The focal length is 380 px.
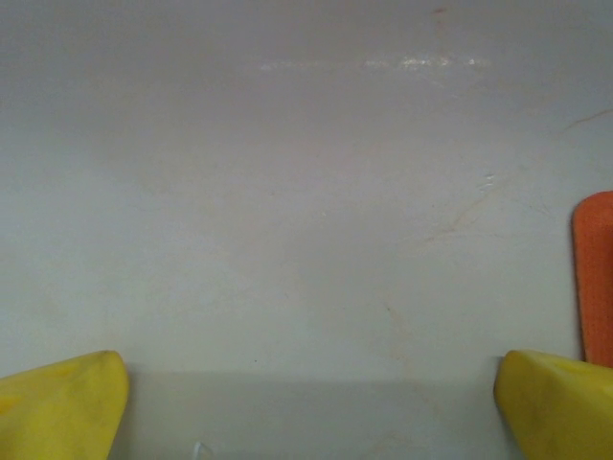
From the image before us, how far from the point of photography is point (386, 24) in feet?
0.32

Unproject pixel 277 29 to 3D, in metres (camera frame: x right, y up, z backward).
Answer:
(-0.008, 0.054, -0.101)

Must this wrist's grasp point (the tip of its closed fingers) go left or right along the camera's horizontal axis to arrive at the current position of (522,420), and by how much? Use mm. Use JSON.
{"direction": "right", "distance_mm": 48}

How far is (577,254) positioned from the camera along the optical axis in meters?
0.09

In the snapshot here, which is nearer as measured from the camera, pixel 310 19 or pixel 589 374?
pixel 589 374

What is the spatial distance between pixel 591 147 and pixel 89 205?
0.432ft

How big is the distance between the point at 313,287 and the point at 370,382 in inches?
1.09

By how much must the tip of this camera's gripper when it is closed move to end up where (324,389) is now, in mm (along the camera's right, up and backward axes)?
(3, -6, -2)

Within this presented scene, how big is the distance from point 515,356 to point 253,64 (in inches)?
3.85

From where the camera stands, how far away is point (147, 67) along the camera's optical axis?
0.10m

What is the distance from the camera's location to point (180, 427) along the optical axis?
0.10 metres

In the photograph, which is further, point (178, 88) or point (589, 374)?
point (178, 88)

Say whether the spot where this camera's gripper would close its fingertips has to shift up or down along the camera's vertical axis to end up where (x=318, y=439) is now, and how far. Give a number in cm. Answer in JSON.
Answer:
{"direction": "down", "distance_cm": 1.8}

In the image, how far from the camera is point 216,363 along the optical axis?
3.84 inches

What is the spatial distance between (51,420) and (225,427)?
1.62 inches

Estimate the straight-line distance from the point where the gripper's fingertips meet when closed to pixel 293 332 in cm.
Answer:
1.0

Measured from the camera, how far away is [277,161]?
99 mm

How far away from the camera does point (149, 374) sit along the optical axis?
99mm

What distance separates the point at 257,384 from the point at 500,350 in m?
0.06

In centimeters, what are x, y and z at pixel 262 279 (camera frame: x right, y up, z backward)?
(-1.1, -1.3, -9.8)

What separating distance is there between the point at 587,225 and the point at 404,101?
0.06 metres

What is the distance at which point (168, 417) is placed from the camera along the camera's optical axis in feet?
0.32

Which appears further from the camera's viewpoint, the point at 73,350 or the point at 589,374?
the point at 73,350

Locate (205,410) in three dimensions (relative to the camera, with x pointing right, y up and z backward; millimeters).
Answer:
(-26, -47, -97)

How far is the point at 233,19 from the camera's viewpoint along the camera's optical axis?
10.2cm
